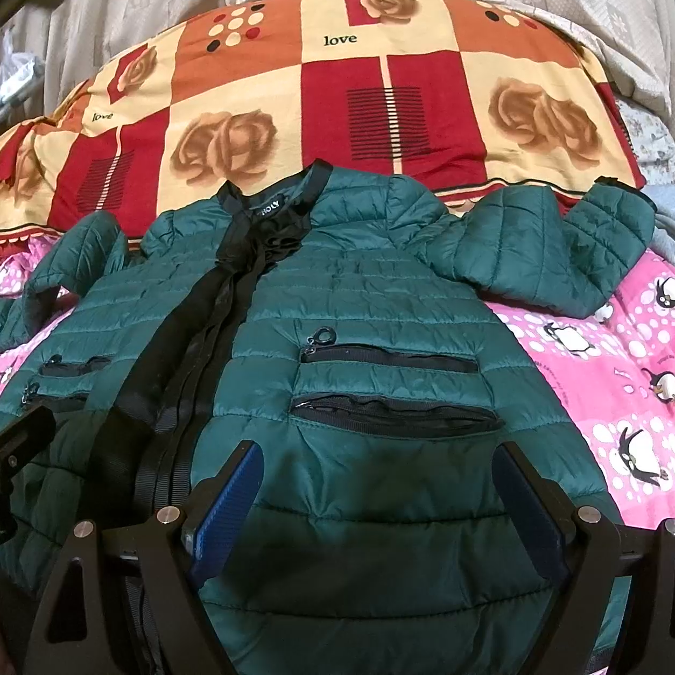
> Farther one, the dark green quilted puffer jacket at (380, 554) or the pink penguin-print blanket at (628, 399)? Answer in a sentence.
Between the pink penguin-print blanket at (628, 399) and the dark green quilted puffer jacket at (380, 554), the one that lies farther from the camera is the pink penguin-print blanket.
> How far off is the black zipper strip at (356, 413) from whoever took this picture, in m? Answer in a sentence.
Measured from the camera, the black zipper strip at (356, 413) is 0.171 m away.
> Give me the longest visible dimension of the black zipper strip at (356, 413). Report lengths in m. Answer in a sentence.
The actual length of the black zipper strip at (356, 413) is close to 0.113 m.
